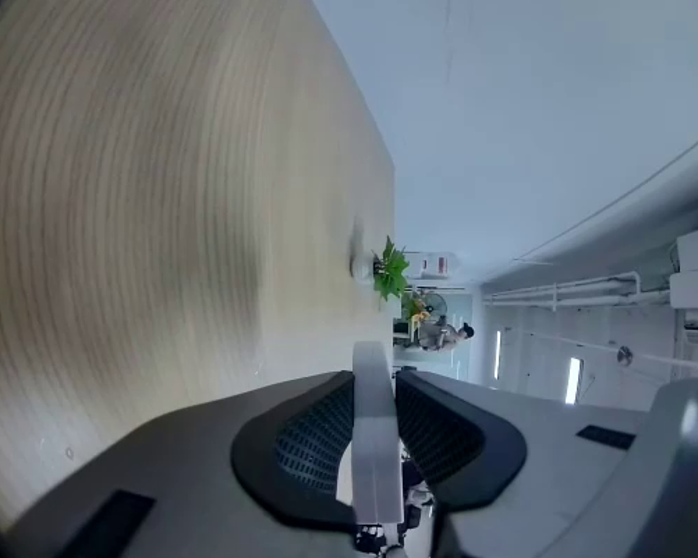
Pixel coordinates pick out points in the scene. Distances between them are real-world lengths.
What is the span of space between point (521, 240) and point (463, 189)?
126.7cm

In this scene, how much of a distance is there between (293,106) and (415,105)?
0.620m

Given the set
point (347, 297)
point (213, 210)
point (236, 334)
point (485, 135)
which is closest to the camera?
point (213, 210)

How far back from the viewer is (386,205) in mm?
695

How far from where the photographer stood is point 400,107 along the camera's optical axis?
0.585 meters

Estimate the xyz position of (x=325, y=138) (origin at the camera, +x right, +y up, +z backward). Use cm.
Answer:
(-3.8, 20.0, -26.4)

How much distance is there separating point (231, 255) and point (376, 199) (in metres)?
0.488

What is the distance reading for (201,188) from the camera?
121 mm

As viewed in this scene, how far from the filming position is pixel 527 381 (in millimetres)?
3813

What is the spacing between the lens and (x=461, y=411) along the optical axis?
61mm

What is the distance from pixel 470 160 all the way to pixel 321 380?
108.1 cm

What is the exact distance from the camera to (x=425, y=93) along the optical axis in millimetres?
508

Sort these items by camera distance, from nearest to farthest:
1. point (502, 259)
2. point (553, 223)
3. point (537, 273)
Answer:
point (553, 223) → point (502, 259) → point (537, 273)

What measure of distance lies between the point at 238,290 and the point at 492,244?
2.454 metres

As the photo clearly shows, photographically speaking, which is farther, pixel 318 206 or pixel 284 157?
pixel 318 206

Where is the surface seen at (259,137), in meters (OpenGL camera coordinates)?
(-0.082, 0.124, -0.159)

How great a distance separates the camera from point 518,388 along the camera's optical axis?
407.8 centimetres

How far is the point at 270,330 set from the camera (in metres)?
0.199

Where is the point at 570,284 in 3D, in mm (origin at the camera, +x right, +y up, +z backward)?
(2853, -119, -1868)

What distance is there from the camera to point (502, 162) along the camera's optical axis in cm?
74.1

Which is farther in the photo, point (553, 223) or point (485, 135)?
point (553, 223)

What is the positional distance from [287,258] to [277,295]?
4.1cm

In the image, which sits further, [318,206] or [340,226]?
[340,226]
